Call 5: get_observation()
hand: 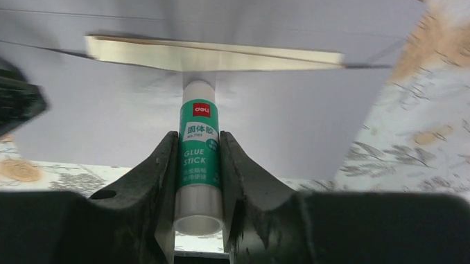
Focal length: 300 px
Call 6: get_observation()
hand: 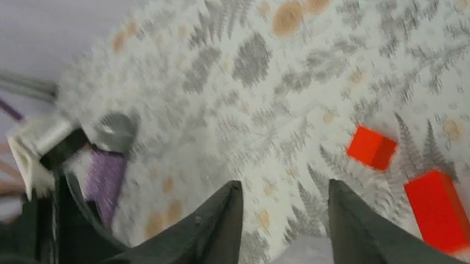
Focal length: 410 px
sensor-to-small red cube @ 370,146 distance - 29 centimetres.
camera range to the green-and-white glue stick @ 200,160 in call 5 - 12 centimetres.
